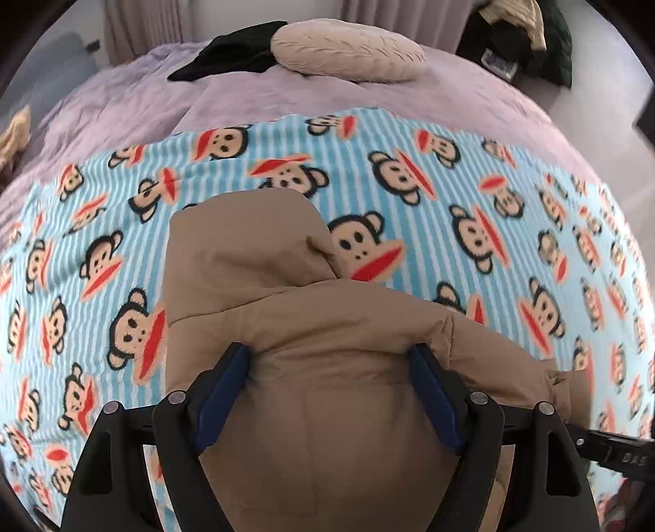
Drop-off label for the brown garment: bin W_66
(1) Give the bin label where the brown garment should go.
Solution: Bin W_66
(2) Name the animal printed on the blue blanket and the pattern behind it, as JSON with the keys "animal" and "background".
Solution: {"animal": "monkey", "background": "stripes"}
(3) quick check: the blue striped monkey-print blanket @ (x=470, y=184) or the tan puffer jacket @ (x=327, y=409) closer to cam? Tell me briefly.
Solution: Pretty sure it's the tan puffer jacket.
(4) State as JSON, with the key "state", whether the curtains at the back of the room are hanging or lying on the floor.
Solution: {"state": "hanging"}
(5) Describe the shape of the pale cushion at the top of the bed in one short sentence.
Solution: It is a rounded, flattened oval.
